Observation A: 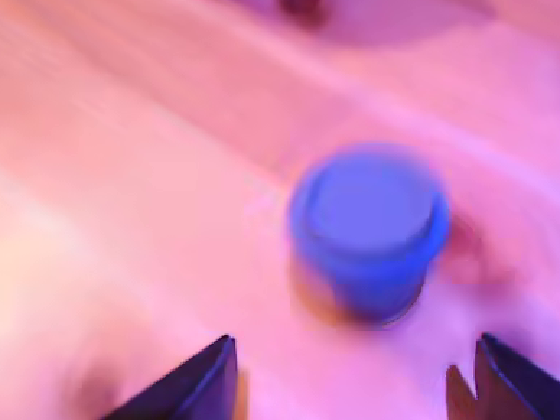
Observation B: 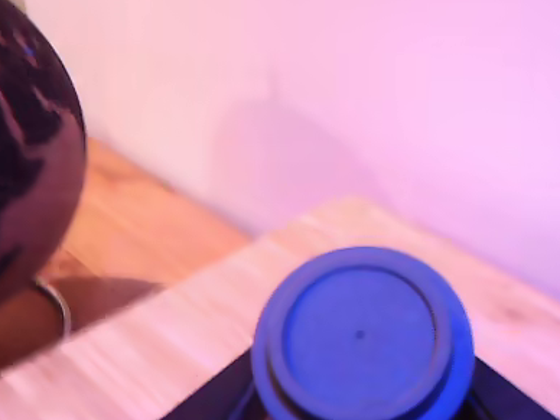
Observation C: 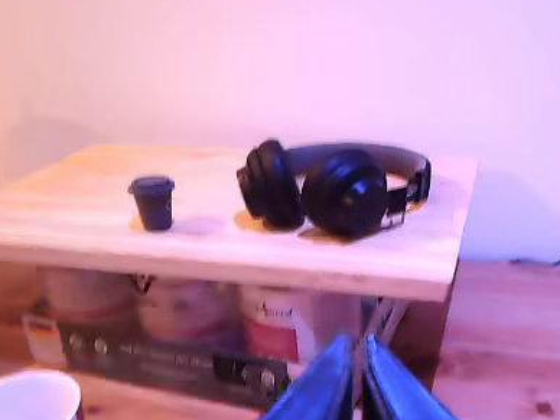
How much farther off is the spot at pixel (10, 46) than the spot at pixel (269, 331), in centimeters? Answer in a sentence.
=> My estimate is 36.0 cm.
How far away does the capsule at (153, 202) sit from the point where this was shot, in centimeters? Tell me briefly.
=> Around 54.8 cm.
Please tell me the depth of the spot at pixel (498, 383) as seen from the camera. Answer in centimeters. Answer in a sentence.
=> It's about 55.7 cm away.
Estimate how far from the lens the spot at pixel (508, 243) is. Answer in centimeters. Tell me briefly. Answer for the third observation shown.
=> Approximately 75.2 cm.
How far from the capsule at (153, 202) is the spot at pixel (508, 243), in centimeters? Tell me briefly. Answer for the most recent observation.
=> Straight line: 42.6 cm.
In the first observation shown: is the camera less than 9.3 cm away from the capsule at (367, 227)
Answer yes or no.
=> no
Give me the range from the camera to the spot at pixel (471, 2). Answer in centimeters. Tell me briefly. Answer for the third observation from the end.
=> 24.4 cm.
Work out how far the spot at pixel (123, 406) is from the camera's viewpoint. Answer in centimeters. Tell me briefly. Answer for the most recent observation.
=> Close to 57.5 cm.
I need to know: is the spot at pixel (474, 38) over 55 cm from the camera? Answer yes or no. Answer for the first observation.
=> no
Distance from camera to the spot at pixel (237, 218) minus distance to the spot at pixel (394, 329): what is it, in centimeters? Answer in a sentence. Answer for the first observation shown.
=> The spot at pixel (237, 218) is 2.8 cm farther back.
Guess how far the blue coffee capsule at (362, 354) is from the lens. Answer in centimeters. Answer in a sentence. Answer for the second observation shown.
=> Its depth is about 10.1 cm.
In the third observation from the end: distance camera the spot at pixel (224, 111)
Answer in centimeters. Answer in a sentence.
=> That's 23.0 cm.
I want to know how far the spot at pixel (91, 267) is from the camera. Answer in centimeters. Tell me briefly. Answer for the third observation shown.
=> 54.3 cm from the camera.
